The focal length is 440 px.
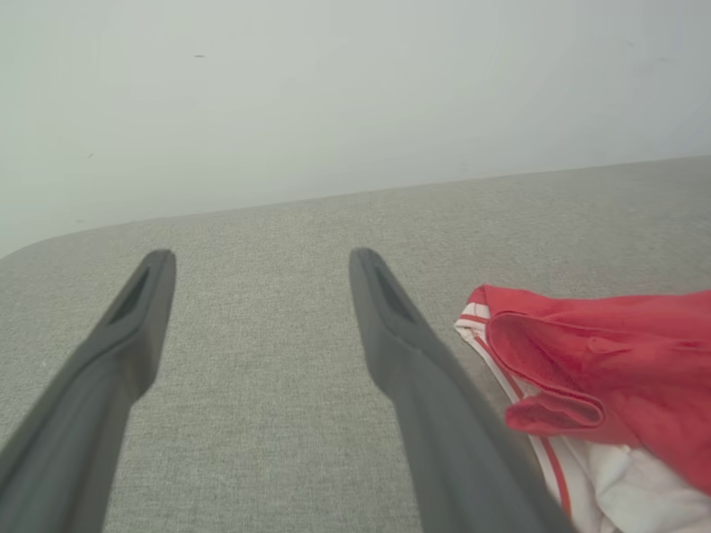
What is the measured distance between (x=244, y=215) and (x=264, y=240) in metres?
0.09

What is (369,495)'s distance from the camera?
0.711 ft

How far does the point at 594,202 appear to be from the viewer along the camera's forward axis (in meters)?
0.43

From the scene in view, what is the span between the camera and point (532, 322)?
227 mm

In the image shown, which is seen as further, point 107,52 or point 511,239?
point 107,52

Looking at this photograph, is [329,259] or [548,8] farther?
[548,8]

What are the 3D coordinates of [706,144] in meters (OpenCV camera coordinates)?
(0.542, -0.192, 0.740)

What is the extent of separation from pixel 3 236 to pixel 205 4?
0.55 m

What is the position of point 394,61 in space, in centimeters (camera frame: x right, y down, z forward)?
(5.6, -29.2, 61.5)

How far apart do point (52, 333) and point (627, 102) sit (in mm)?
799

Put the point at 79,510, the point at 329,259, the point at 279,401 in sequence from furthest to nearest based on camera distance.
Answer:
the point at 329,259 → the point at 279,401 → the point at 79,510

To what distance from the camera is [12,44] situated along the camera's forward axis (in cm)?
52.6

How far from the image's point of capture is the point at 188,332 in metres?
0.31

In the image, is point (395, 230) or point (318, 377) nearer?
point (318, 377)

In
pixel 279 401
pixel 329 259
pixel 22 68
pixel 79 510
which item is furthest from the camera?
pixel 22 68

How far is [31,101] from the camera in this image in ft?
1.88

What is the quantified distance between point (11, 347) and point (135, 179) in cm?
41.5

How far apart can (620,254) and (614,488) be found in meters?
0.20

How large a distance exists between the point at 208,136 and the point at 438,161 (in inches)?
14.23

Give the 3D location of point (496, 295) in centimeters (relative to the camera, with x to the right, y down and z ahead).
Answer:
(8.5, 1.7, 28.6)

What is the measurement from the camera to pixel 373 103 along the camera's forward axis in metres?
0.64

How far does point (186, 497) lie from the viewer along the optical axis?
0.21m

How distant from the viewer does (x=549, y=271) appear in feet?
1.12
